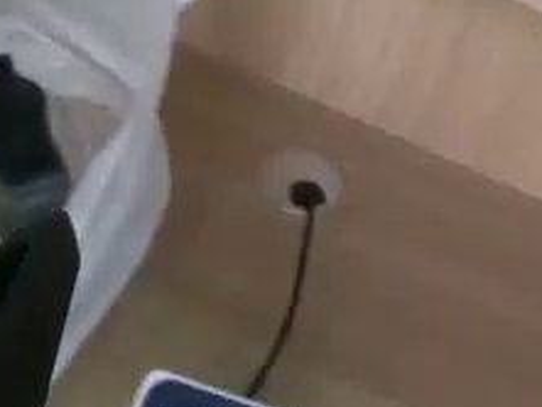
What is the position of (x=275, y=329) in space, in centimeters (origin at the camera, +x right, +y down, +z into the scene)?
(0.4, 7.5, 46.8)

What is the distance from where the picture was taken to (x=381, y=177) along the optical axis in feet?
1.802

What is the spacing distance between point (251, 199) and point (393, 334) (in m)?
0.127

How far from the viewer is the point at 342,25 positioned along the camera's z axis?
20.88 inches

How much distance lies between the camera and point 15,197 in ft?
1.243

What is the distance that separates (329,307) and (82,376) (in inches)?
5.88

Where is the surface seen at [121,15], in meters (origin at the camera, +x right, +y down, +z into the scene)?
(-0.076, -0.096, 0.430)

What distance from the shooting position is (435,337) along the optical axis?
18.94 inches

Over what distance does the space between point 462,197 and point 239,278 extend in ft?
0.563

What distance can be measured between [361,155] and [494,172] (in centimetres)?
9.4

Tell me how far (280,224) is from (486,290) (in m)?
0.139

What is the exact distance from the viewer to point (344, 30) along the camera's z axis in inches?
21.00

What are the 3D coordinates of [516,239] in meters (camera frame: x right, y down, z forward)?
(0.167, 0.024, 0.534)

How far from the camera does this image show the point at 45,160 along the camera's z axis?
1.258 feet

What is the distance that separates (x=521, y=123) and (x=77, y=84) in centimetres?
27.8

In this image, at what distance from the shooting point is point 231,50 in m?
0.586

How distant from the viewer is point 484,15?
480 mm

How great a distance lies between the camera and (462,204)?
0.545 meters
